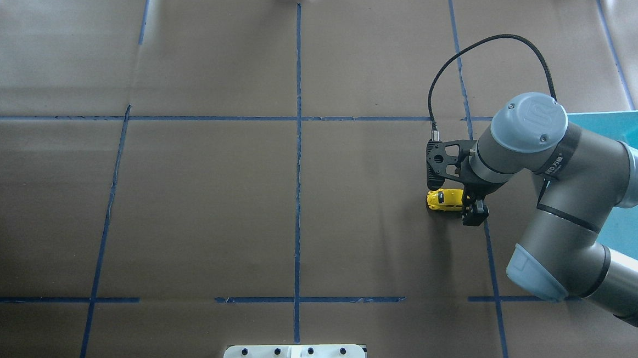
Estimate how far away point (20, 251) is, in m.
0.787
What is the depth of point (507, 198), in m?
0.831
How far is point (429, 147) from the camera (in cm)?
64.2
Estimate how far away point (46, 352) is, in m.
0.714
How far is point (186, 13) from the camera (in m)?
1.002
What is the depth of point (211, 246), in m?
0.794
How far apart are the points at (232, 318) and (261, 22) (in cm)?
71.1
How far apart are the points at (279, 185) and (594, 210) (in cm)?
55.6
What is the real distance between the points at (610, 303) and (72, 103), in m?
1.065
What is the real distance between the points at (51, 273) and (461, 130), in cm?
92.5
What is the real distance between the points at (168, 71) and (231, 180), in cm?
32.7
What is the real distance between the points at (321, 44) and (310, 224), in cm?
46.2
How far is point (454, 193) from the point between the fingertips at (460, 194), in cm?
1.3
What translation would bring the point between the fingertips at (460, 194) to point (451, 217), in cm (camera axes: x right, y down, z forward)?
0.2, 5.3, 5.1
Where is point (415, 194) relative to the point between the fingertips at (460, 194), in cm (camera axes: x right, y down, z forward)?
-7.2, 0.5, 6.6
